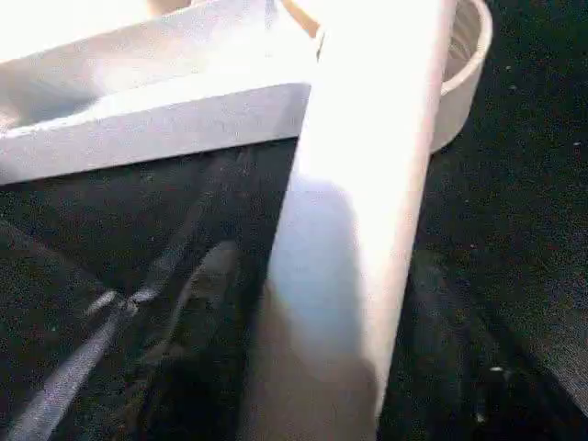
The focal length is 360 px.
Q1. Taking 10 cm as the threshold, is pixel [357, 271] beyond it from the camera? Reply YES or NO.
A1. NO

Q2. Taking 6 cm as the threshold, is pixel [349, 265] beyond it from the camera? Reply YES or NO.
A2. YES

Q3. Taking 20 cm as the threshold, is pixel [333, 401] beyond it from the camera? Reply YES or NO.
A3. NO

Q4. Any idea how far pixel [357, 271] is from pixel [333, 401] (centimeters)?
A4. About 2.9 cm

